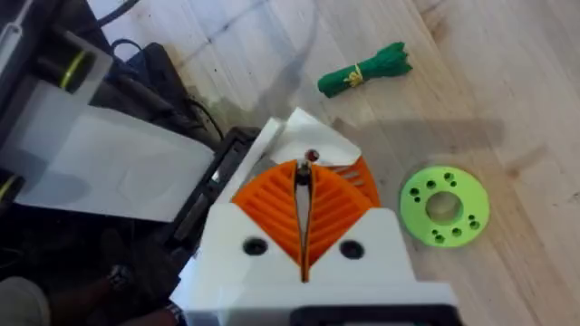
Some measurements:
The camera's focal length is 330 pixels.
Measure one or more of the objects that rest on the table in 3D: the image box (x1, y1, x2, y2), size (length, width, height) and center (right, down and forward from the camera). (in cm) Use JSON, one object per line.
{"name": "green cloth bundle", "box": [318, 42, 412, 98], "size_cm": [9.9, 3.3, 2.7], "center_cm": [8.2, -9.9, 36.9]}
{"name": "lime green ring", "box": [400, 166, 489, 247], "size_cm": [9.0, 8.8, 2.0], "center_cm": [17.0, 4.8, 37.0]}

